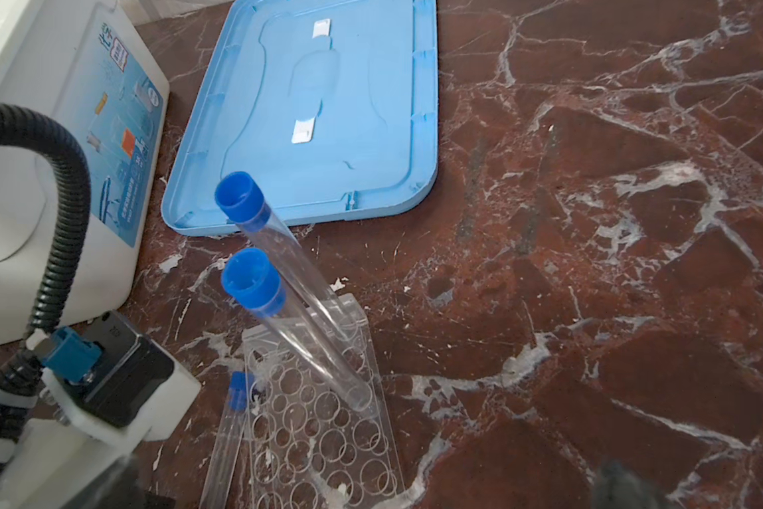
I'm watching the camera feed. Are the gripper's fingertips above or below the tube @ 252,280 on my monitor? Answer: below
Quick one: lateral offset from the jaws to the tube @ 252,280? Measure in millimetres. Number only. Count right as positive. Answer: -33
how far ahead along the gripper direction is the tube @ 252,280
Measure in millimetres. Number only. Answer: 57
